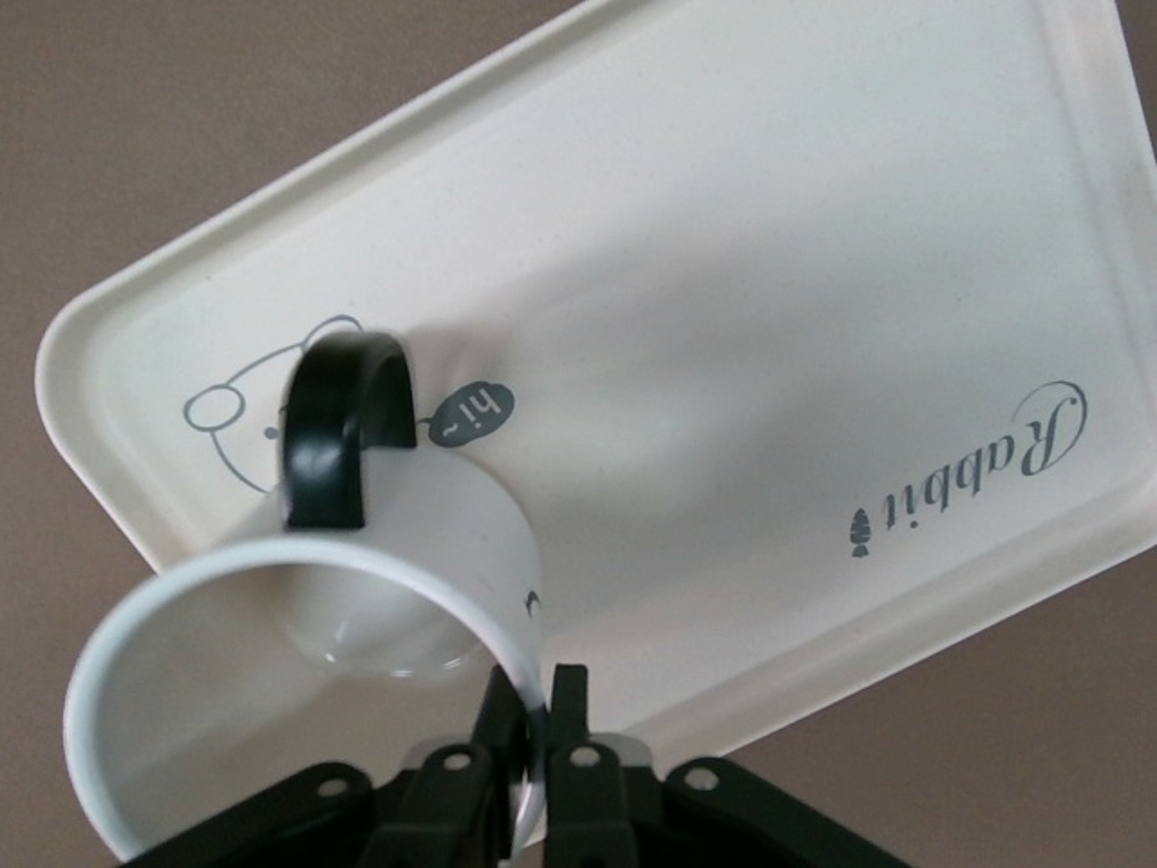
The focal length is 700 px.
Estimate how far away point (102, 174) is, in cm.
18.8
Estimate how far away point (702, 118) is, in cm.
19.1
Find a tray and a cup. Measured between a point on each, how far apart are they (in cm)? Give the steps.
Tray: pixel (772, 288), depth ≈ 20.5 cm
Cup: pixel (338, 632), depth ≈ 20.6 cm
Difference in the image plane ≈ 16.3 cm
Depth difference = 20.6 - 20.5 = 0.1 cm
Distance = √(difference in the image plane² + depth difference²) = √(16.3² + 0.1²) = 16.3 cm
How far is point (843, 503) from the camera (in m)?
0.226
